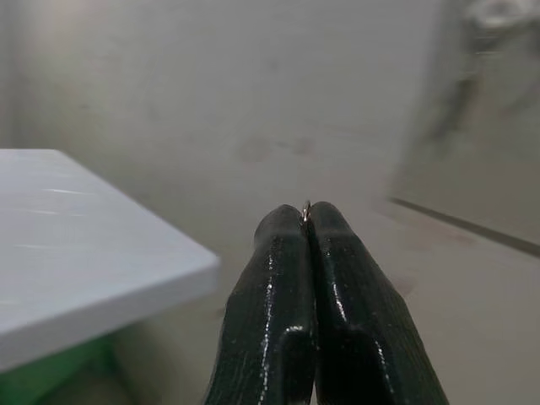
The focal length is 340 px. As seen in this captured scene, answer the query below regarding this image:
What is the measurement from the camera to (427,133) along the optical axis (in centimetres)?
36.6

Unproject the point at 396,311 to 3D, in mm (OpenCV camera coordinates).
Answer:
(23, 20, 62)

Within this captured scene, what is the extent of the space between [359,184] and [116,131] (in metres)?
0.70

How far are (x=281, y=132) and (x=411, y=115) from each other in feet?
0.61

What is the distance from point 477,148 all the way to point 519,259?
112mm

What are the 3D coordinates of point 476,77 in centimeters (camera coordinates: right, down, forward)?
(19.8, -12.0, 33.0)

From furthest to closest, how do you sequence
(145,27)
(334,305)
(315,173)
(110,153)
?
(110,153) > (145,27) > (315,173) > (334,305)

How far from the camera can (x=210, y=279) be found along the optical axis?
441mm

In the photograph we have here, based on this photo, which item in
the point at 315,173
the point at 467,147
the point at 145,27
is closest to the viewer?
the point at 467,147

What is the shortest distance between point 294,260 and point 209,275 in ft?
1.27

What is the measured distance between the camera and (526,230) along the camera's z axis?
0.32 m

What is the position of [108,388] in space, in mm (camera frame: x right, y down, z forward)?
(-438, 502, 915)

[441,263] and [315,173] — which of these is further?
[315,173]

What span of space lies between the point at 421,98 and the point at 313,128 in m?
0.14

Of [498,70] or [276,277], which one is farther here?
[498,70]

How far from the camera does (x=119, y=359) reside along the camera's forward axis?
3.051 ft

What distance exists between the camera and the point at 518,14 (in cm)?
30.1

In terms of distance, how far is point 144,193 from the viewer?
83.9cm

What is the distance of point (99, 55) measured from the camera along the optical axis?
881 millimetres

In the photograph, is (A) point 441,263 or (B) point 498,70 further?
(A) point 441,263

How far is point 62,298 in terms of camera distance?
1.064 feet

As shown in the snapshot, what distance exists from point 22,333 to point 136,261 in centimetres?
13.2

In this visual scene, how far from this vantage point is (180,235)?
48.6cm
